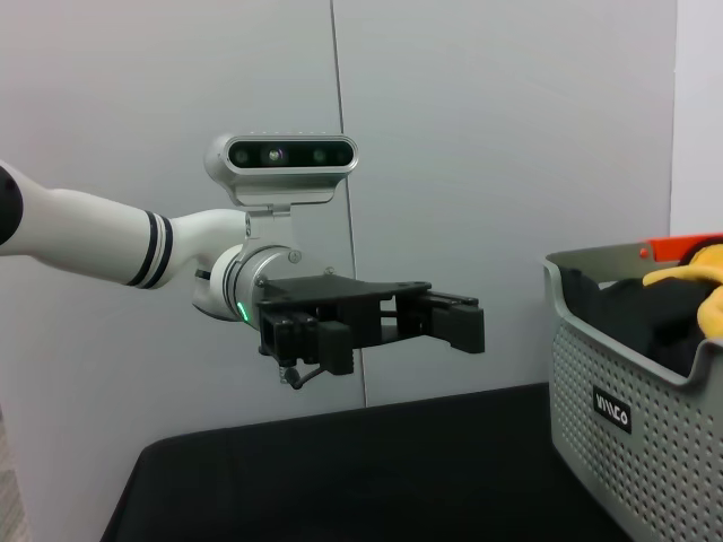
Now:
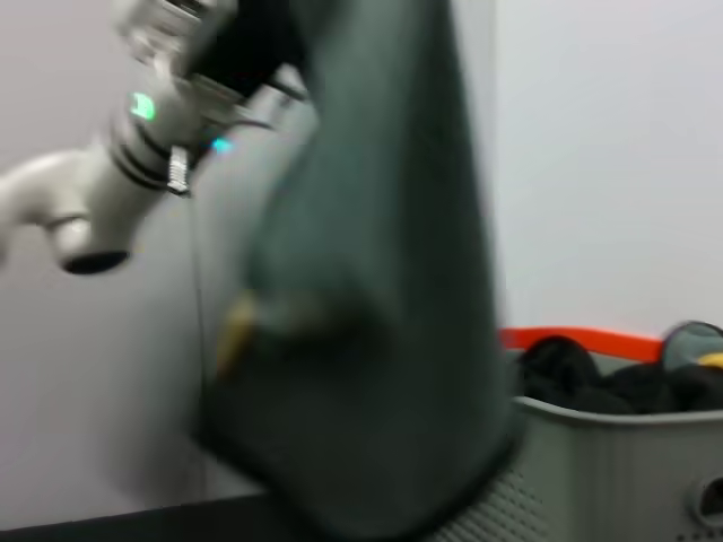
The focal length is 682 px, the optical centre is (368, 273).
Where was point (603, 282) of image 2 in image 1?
out of view
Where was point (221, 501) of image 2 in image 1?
[384, 408]
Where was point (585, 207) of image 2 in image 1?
out of view
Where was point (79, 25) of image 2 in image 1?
out of view
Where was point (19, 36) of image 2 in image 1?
out of view
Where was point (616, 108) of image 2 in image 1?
out of view
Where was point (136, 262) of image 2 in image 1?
hidden
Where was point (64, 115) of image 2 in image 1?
[213, 35]
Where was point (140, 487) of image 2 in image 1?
[309, 393]
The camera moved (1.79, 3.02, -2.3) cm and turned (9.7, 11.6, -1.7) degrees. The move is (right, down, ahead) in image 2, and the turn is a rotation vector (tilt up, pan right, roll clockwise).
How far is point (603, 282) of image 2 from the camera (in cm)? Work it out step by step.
Match in image 1: out of view, so can't triangulate
Depth by eye ≈ 72.6 cm
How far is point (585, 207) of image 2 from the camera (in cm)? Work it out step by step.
Match in image 1: out of view, so can't triangulate
Depth by eye ≈ 75.2 cm
